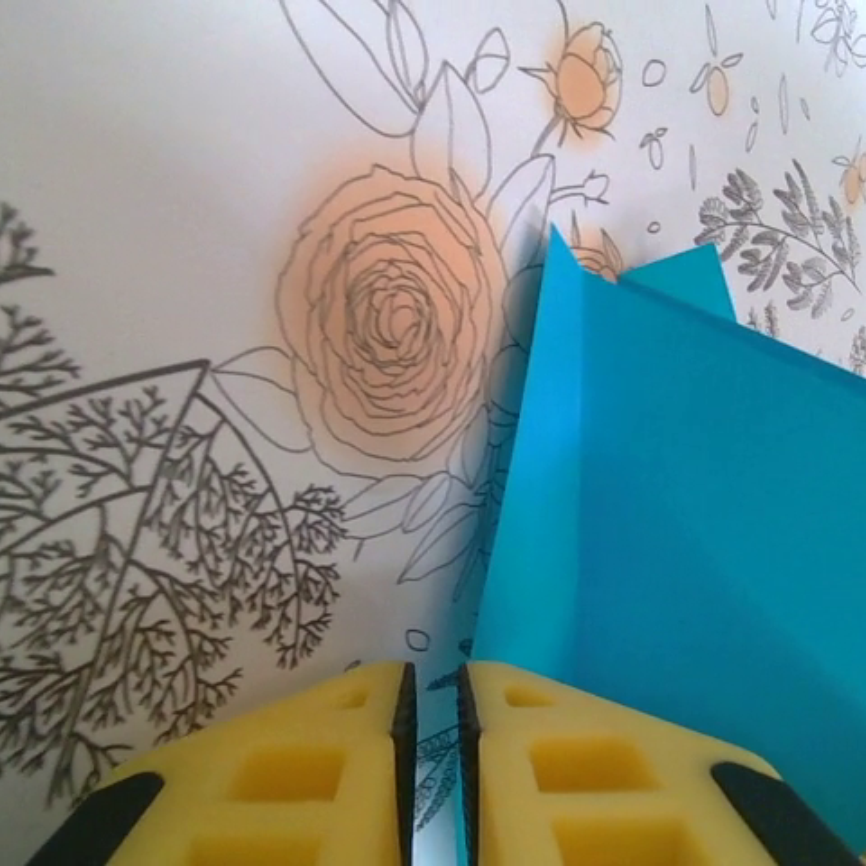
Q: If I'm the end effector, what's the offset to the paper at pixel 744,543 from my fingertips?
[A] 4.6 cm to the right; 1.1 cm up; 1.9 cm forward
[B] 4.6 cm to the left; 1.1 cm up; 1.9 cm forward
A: [A]
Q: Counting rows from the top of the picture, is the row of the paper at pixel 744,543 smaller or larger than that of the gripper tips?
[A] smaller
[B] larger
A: [A]
